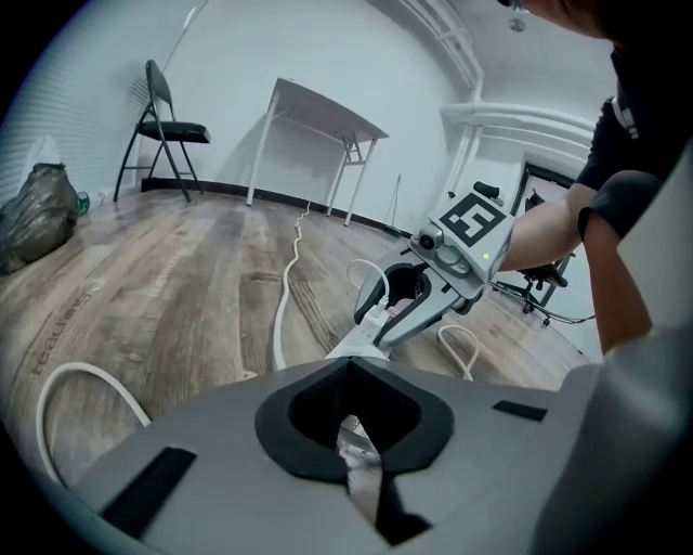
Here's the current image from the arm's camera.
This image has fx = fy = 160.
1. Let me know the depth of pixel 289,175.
131.0 centimetres
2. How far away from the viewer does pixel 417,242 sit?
19.3 centimetres
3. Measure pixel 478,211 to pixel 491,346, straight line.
41.0 centimetres
